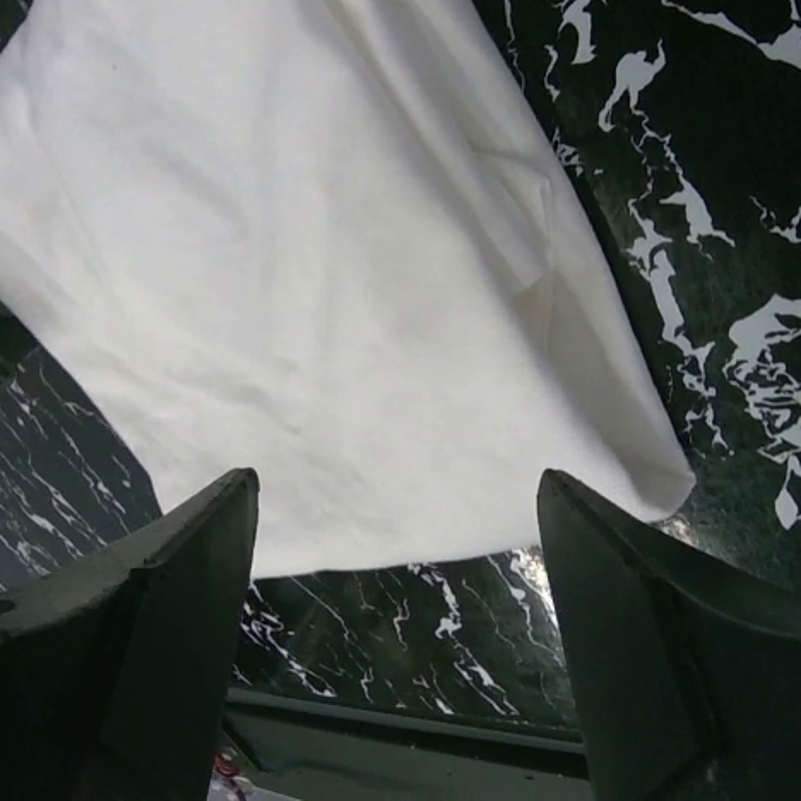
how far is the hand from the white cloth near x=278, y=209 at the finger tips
~10.1 centimeters.
